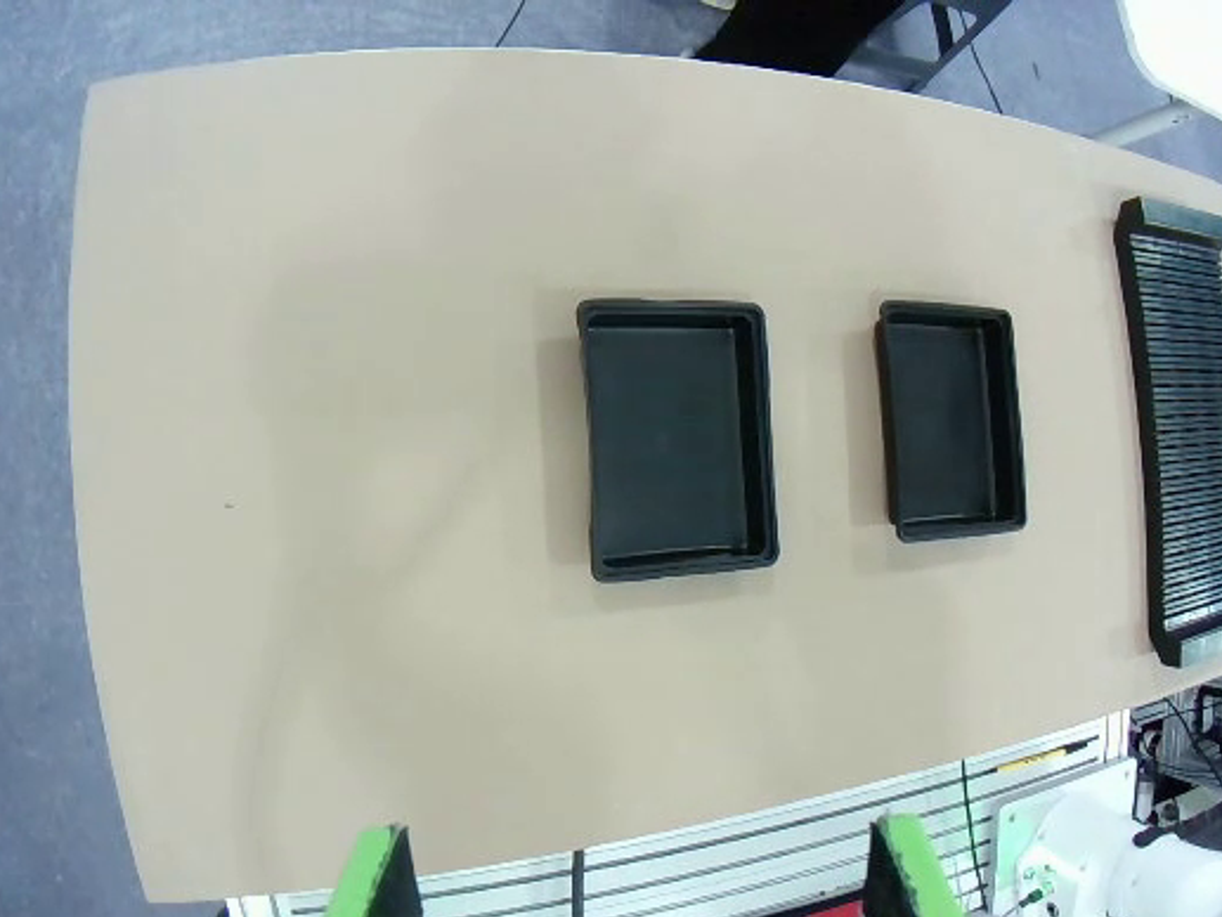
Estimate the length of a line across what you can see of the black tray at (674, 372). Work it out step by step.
Physical size ≈ 19.0 cm
Edges: (670, 303), (685, 572)
Size in the image = √((685 − 670)² + (572 − 303)²) = 269 px
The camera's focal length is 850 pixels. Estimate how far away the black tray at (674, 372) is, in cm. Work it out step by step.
Distance from the camera = focal length × physical size / size in the image = 850 × 19.0 / 269 = 60.0 cm
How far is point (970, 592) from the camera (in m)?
0.702
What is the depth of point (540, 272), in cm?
56.5
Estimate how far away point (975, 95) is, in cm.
170.7
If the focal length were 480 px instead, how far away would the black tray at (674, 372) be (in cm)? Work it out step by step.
Distance from the camera = focal length × physical size / size in the image = 480 × 19.0 / 269 = 33.9 cm
